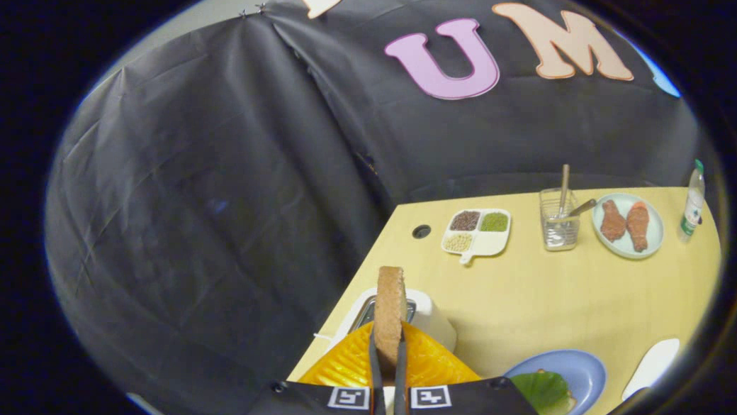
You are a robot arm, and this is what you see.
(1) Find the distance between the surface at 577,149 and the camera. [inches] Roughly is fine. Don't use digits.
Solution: eighteen inches
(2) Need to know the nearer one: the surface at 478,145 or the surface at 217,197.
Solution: the surface at 217,197
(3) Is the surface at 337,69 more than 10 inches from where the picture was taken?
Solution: yes
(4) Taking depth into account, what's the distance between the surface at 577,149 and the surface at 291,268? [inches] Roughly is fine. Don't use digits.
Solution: thirty-eight inches
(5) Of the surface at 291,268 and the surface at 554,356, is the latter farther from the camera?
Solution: no
